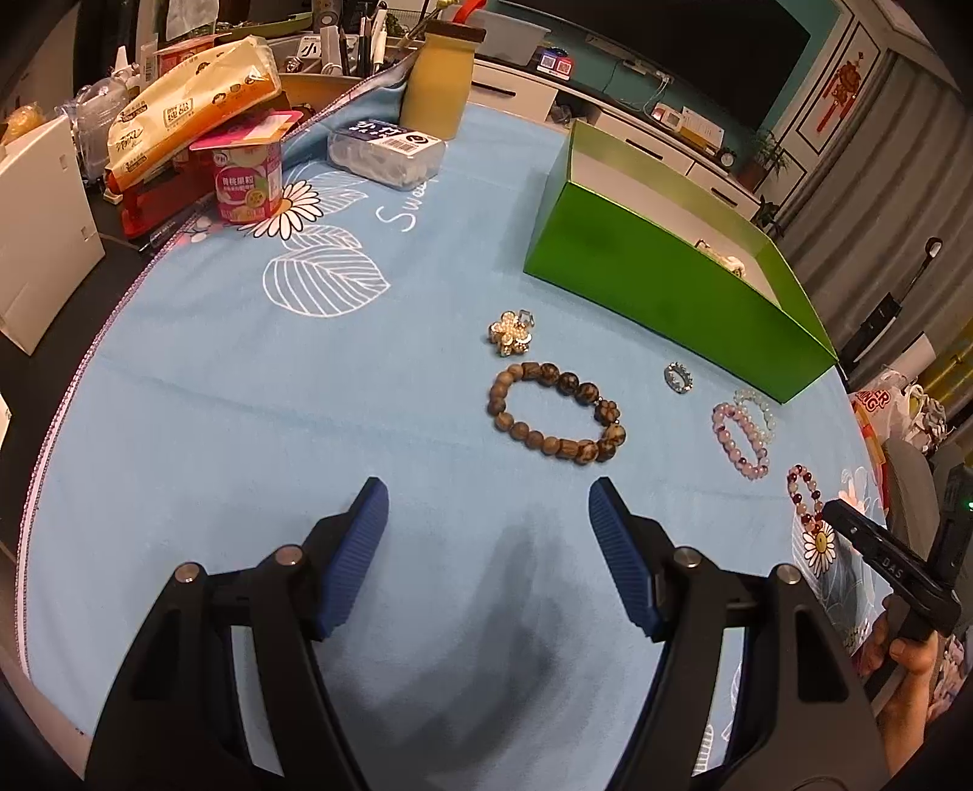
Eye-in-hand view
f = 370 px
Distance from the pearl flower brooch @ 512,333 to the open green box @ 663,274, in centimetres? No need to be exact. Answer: about 11 centimetres
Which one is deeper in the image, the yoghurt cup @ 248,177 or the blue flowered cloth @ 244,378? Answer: the yoghurt cup
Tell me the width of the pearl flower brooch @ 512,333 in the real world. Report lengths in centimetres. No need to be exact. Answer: about 2 centimetres
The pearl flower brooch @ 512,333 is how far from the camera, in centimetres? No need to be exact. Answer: about 19 centimetres
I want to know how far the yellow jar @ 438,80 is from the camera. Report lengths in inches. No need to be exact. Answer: about 11 inches
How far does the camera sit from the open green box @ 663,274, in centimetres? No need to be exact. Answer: about 21 centimetres
